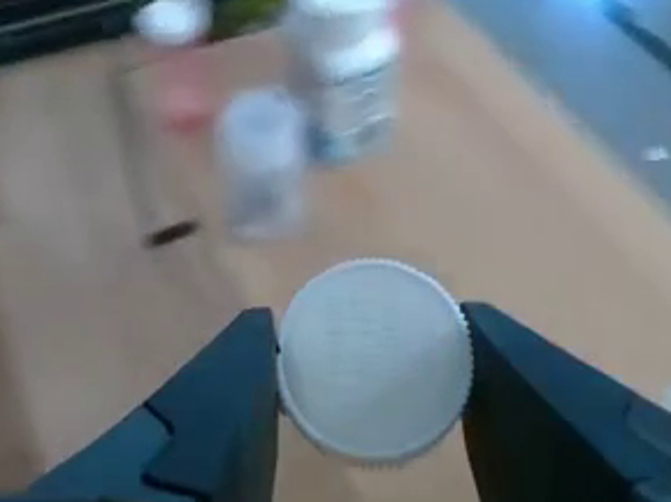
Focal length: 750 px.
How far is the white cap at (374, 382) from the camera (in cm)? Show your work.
Real size ~ 2.6 cm
Endpoints: (374, 261), (374, 461)
Apparent size = 461 - 261 = 200 px
Distance = focal length * real size / apparent size = 750 * 2.6 / 200 = 9.8 cm
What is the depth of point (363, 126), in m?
0.348
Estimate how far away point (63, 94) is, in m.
0.610
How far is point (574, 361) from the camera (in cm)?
8.5
